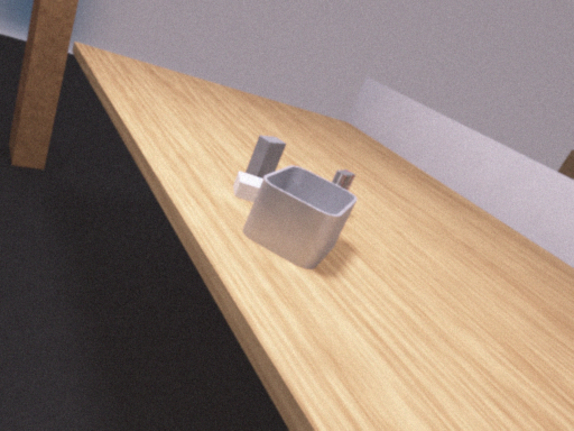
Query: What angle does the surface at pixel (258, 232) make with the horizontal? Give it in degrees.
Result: 90°.
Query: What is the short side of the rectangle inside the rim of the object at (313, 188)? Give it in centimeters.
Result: 10.5 cm.
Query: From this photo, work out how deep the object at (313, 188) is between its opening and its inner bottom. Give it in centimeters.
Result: 7.7 cm.
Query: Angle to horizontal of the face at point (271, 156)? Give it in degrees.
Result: 89°.
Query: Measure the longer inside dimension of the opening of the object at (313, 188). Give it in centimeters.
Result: 13.3 cm.
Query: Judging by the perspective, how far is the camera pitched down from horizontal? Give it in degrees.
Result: 21°.
